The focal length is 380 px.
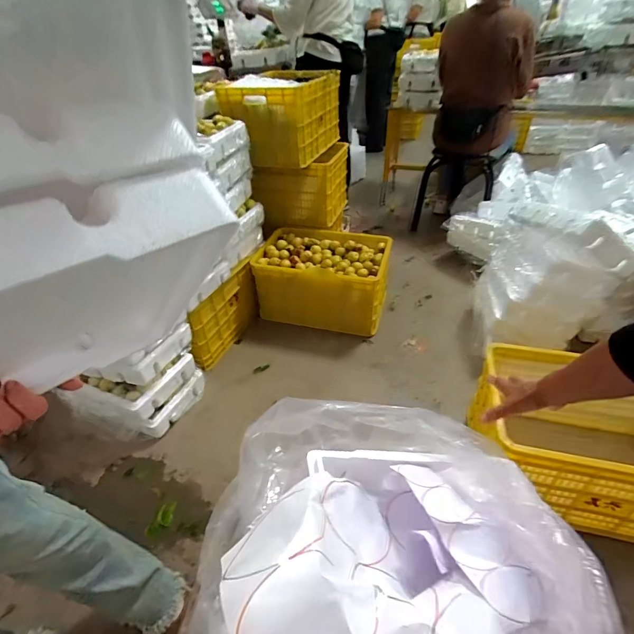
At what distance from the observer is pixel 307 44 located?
2.098 metres

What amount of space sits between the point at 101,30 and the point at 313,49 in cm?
222.4

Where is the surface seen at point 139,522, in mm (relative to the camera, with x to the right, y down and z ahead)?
(-488, 565, 1043)

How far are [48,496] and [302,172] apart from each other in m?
1.405

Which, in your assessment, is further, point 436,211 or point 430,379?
point 436,211

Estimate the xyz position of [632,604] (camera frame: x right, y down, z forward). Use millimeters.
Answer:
(734, 667, 881)

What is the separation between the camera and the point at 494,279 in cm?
145.2

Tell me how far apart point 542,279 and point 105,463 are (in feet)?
5.070

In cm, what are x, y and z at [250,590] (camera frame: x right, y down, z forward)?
(-6.4, 26.5, 36.8)

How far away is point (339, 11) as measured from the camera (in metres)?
1.940

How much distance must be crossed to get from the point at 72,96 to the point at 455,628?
1.855 ft

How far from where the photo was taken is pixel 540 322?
137.4 cm

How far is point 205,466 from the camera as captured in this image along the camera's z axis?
116.3 centimetres

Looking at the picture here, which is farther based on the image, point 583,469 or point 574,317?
point 574,317

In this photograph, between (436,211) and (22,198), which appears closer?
(22,198)

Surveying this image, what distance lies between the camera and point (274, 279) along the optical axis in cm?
152.7

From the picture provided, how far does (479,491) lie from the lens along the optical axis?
2.063 feet

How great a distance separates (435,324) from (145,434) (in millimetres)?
1304

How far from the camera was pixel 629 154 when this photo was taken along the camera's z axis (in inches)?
82.81

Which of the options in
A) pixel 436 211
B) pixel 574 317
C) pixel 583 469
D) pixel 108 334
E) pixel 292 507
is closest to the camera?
pixel 108 334

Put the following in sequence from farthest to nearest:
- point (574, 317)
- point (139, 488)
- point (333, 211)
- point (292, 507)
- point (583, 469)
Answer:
point (333, 211) → point (574, 317) → point (139, 488) → point (583, 469) → point (292, 507)

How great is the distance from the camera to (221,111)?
139.2 cm

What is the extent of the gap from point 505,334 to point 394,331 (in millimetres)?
481
